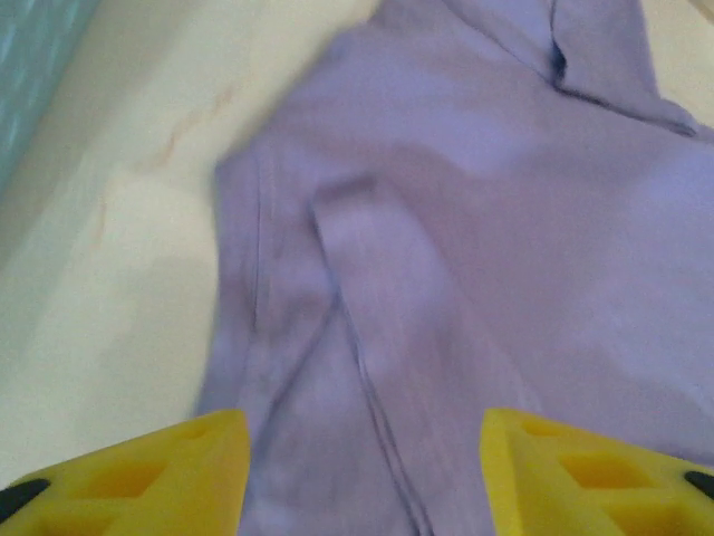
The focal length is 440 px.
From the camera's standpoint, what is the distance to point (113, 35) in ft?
0.54

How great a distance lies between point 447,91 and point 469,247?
80 mm

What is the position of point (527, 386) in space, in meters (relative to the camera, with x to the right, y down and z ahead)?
(0.092, 0.065, 0.237)

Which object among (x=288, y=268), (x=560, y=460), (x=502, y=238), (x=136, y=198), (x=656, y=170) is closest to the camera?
(x=560, y=460)

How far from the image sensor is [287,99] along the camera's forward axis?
189 mm

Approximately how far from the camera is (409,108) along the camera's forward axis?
0.21 meters

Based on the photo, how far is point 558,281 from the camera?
24.8cm

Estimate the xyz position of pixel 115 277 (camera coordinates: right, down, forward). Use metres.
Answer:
(-0.090, 0.004, 0.162)

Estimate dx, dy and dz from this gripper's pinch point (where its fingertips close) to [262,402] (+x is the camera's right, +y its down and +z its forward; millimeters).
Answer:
(-41, 21, 89)

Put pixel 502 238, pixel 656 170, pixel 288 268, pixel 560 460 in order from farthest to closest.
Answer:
pixel 656 170 > pixel 502 238 > pixel 288 268 > pixel 560 460

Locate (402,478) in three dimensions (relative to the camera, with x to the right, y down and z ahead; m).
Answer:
(0.021, 0.100, 0.207)

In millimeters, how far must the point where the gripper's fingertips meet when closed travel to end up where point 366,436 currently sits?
115

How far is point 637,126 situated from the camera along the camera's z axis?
277 mm

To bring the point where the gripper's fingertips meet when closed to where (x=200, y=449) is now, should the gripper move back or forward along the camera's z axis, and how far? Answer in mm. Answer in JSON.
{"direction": "back", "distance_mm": 20}

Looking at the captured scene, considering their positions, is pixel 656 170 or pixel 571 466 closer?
pixel 571 466

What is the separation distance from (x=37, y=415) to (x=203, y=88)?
0.14 m

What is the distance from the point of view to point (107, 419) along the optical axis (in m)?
0.16

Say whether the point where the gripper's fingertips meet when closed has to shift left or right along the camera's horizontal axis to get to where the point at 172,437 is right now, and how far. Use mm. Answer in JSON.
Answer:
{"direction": "left", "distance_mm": 35}

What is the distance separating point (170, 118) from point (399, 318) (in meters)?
0.13

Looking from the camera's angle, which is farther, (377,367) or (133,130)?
(377,367)

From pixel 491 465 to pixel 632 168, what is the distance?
0.846 feet

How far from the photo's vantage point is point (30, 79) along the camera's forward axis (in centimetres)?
13.0

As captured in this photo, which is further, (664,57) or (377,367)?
(664,57)

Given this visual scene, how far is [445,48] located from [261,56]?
0.10 meters

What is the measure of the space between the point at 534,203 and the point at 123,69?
206 millimetres

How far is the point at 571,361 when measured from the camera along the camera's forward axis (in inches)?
9.87

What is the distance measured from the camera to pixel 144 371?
165 mm
